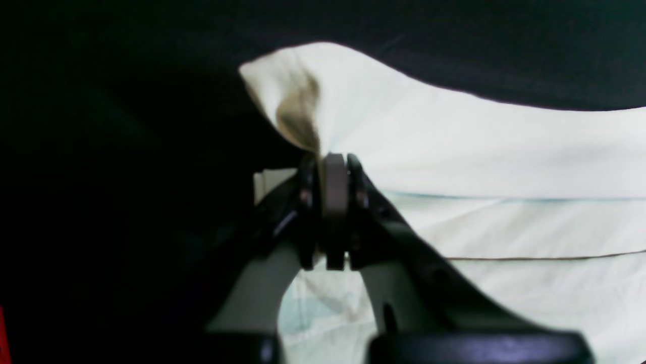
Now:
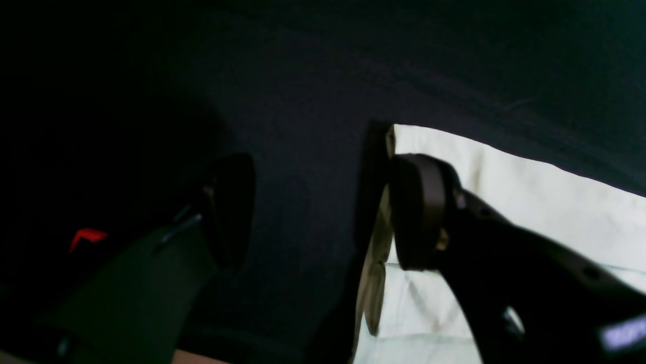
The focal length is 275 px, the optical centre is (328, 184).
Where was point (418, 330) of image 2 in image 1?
[332, 325]
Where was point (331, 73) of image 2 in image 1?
[148, 64]
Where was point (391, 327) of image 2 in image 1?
[296, 331]
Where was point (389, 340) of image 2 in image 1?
[301, 345]
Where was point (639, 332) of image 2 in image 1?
moved
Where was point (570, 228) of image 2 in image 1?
[480, 173]
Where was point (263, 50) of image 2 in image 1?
[57, 58]
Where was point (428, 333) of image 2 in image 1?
[345, 325]
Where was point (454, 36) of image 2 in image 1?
out of view
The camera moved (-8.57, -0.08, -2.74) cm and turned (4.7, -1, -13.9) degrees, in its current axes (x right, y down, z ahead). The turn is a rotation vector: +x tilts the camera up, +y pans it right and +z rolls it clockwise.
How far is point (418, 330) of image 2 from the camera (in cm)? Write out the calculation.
Same point in image 1: (332, 325)
Lens distortion: small
With the camera's turn undone = (332, 325) rotated by (-4.7, 1, 13.9) degrees = (299, 352)
Shift in x = 299 − 418 = -119 px
Pixels from centre = 299 − 328 = -29 px
Depth = (focal length × move right − pixels from centre × move ahead) ÷ shift = (275 × (-8.57) − (-29) × (-2.74)) ÷ (-119) = (-2356.75 − 79.46) ÷ (-119) = -2436.21 ÷ (-119) = 20.5 cm
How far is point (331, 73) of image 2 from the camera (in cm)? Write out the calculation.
Same point in image 1: (148, 64)
Lens distortion: small
With the camera's turn undone = (148, 64) rotated by (-4.7, 1, 13.9) degrees = (191, 54)
Shift in x = 191 − 331 = -140 px
Pixels from centre = 191 − 328 = -137 px
Depth = (focal length × move right − pixels from centre × move ahead) ÷ shift = (275 × (-8.57) − (-137) × (-2.74)) ÷ (-140) = (-2356.75 − 375.38) ÷ (-140) = -2732.13 ÷ (-140) = 19.5 cm
